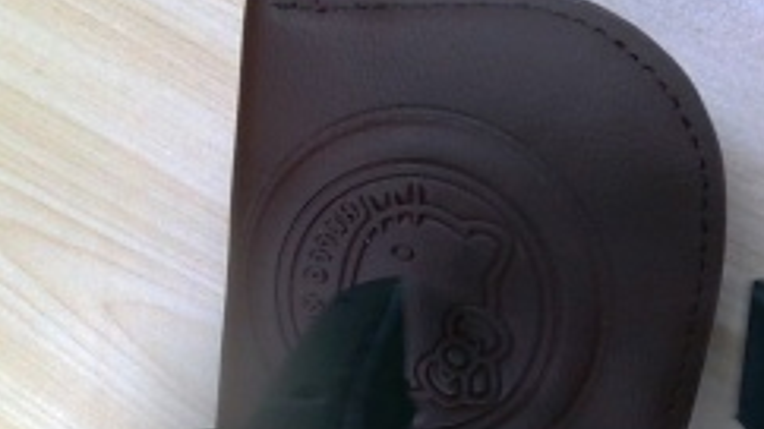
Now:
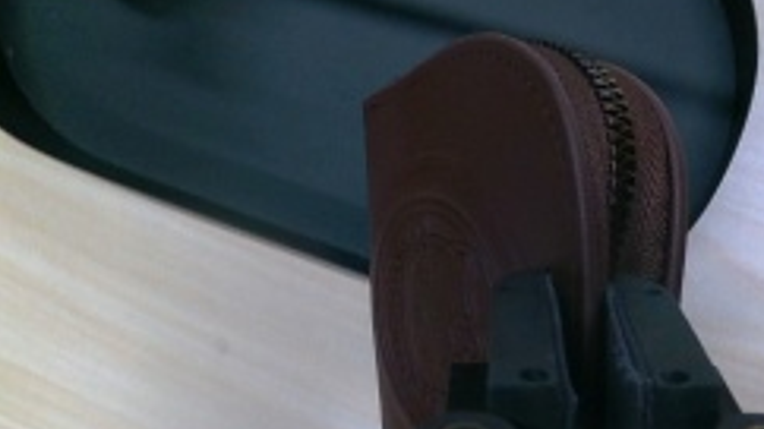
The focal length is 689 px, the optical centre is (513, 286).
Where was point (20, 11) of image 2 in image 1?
out of view
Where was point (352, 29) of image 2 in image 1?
out of view
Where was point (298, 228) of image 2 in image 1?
out of view
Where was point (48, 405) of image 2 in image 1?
out of view
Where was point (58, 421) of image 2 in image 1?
out of view
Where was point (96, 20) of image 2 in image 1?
out of view
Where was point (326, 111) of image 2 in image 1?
out of view
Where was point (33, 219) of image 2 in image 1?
out of view
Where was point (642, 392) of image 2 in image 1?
on the gripper
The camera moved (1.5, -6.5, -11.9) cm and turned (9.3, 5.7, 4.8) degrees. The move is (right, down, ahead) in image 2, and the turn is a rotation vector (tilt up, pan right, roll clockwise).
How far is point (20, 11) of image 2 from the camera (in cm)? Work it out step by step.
Match in image 1: out of view, so can't triangulate
Depth by eye ≈ 26.9 cm
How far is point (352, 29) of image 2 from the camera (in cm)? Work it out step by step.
Match in image 1: out of view, so can't triangulate
Depth by eye ≈ 24.9 cm
